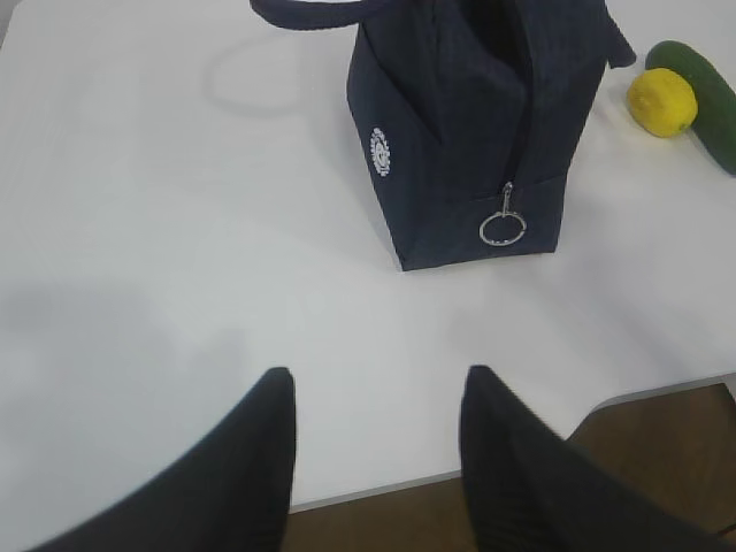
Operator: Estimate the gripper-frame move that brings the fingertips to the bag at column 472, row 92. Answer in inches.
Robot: right 2.1 inches, up 1.8 inches, forward 8.5 inches
